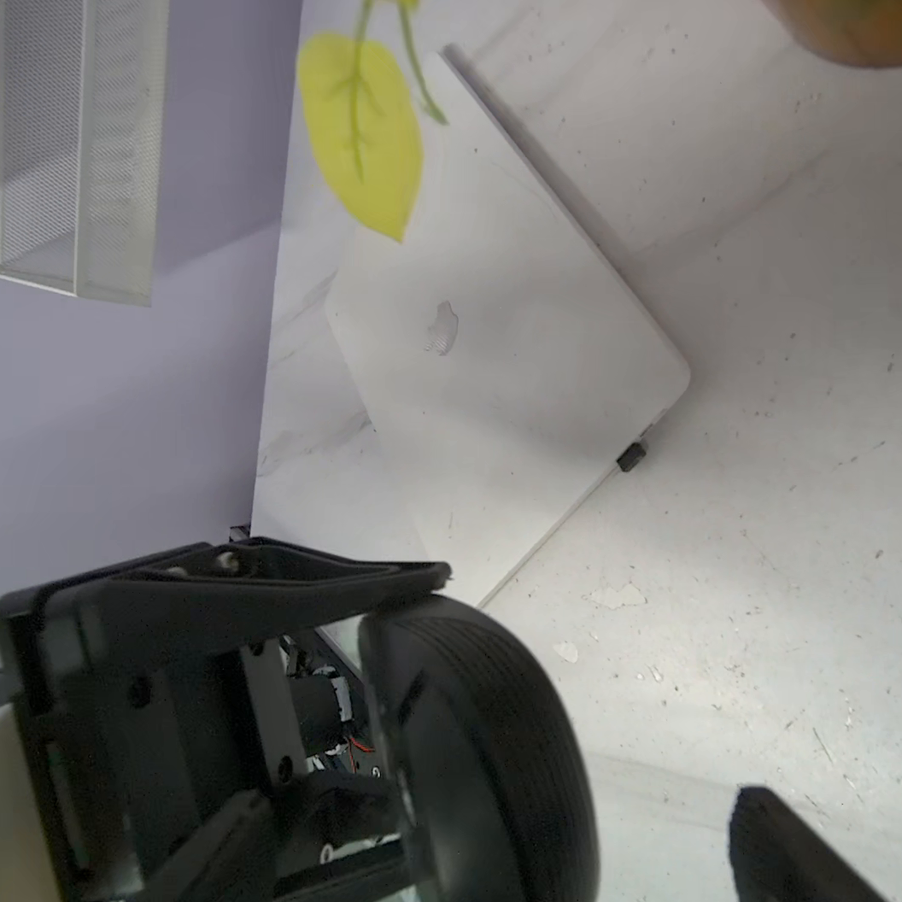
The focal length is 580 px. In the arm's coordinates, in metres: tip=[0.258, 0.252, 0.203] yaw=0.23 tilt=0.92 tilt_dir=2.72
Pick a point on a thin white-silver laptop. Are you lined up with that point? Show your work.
Thin white-silver laptop: at (484, 366)
Spot straight below the gripper: (851, 649)
Error right in the image ≈ -0.195 m
Error up in the image ≈ 0.136 m
Image right, in the arm's axes = (cos(yaw), sin(yaw)) = (cos(0.23), sin(0.23)) = (0.974, 0.228)
Image up, in the arm's axes = (-sin(yaw), cos(yaw)) = (-0.228, 0.974)
Move = error right × image right + error up × image up = -0.195 × (0.974, 0.228) + 0.136 × (-0.228, 0.974) = (-0.221, 0.088) m
Target = tip + move = (0.258, 0.252) + (-0.221, 0.088) = (0.037, 0.340) m
Length of the move = √((-0.221)² + 0.088²) = 0.238 m
Lined up (within 0.02 m)? 0.238 ≥ 0.02, so no
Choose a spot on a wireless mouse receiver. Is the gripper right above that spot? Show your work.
Wireless mouse receiver: at (630, 458)
Spot straight below the gripper: (851, 649)
Error right in the image ≈ -0.093 m
Error up in the image ≈ 0.076 m
Image right, in the arm's axes = (cos(yaw), sin(yaw)) = (cos(0.23), sin(0.23)) = (0.974, 0.228)
Image up, in the arm's axes = (-sin(yaw), cos(yaw)) = (-0.228, 0.974)
Move = error right × image right + error up × image up = -0.093 × (0.974, 0.228) + 0.076 × (-0.228, 0.974) = (-0.108, 0.053) m
Target = tip + move = (0.258, 0.252) + (-0.108, 0.053) = (0.150, 0.305) m
Length of the move = √((-0.108)² + 0.053²) = 0.120 m
Lined up (within 0.02 m)? 0.120 ≥ 0.02, so no
